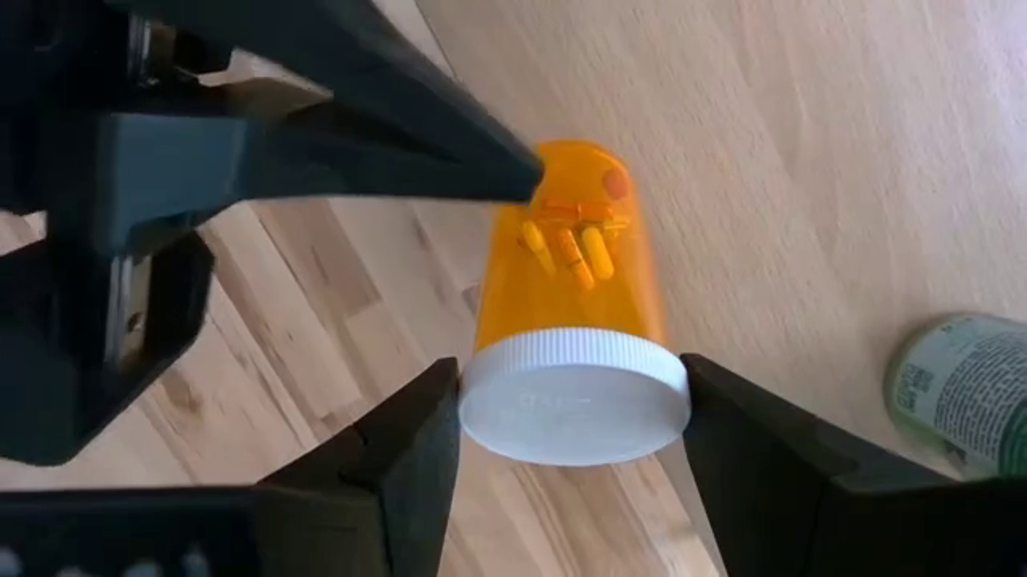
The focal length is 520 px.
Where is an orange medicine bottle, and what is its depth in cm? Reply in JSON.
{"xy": [570, 273], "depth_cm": 10.7}
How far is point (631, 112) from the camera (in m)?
0.156
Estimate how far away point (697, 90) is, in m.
0.154
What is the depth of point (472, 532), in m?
0.352
